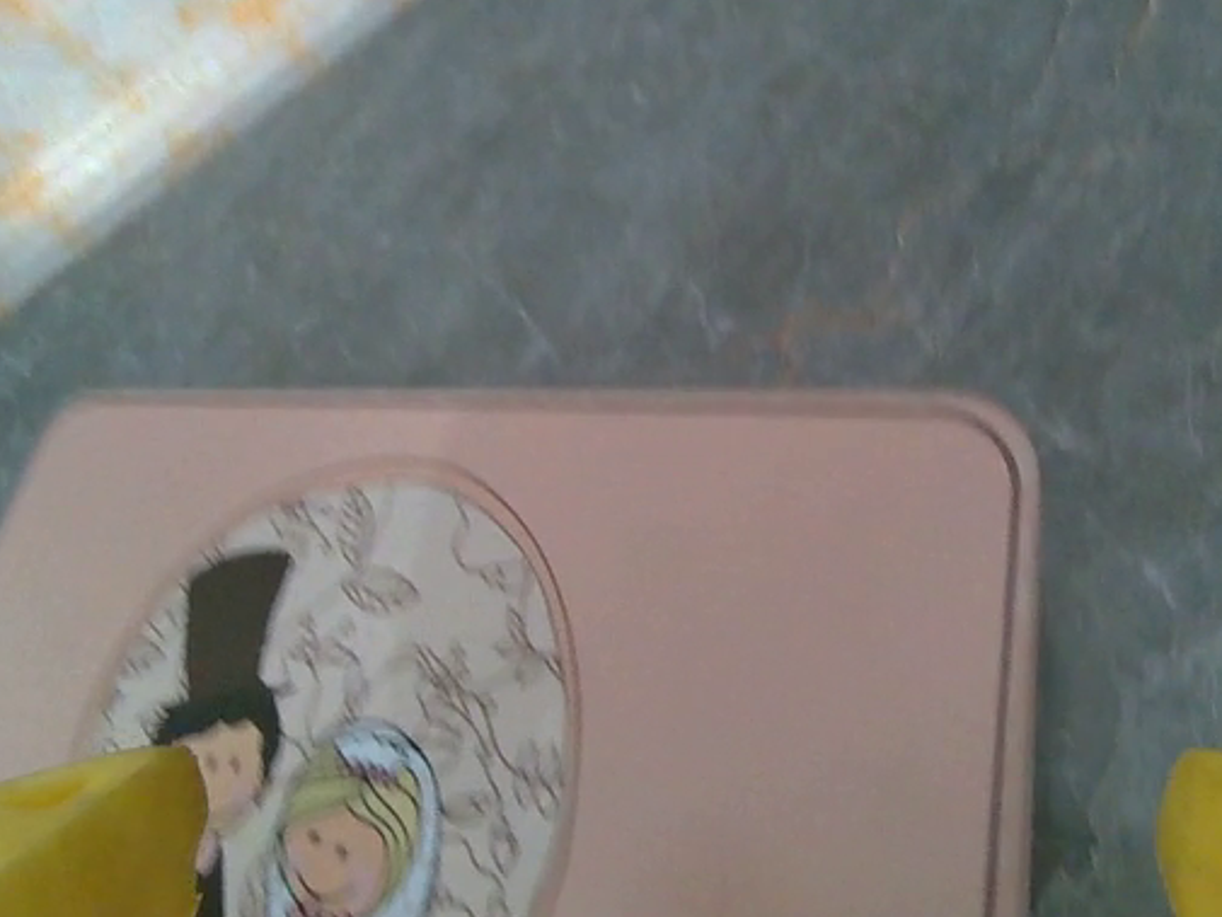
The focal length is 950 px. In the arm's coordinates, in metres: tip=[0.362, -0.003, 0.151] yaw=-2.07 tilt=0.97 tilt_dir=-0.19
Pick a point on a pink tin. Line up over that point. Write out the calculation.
Pink tin: at (794, 690)
Where the gripper would land: (827, 827)
Offset right in the picture ≈ -0.004 m
Offset up in the picture ≈ 0.020 m
Picture right, in the arm's axes = (cos(yaw), sin(yaw)) = (cos(-2.07), sin(-2.07)) = (-0.479, -0.878)
Picture up, in the arm's axes = (-sin(yaw), cos(yaw)) = (0.878, -0.479)
Move = offset right * picture right + offset up * picture up = -0.004 * (-0.479, -0.878) + 0.020 * (0.878, -0.479) = (0.019, -0.006) m
Target = tip + move = (0.362, -0.003) + (0.019, -0.006) = (0.381, -0.009) m
Distance to move = sqrt(0.019^2 + (-0.006)^2) = 0.01992 m
Lined up already (within 0.02 m)? 0.01992 < 0.02, so yes
